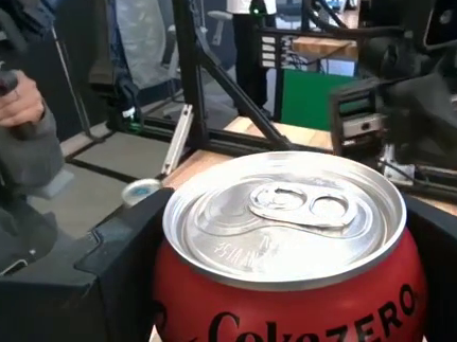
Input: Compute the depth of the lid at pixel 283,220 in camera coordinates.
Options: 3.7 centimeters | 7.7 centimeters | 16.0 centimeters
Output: 7.7 centimeters
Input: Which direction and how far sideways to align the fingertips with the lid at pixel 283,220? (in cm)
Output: left by 0.4 centimeters
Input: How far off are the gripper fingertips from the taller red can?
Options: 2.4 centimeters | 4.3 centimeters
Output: 4.3 centimeters
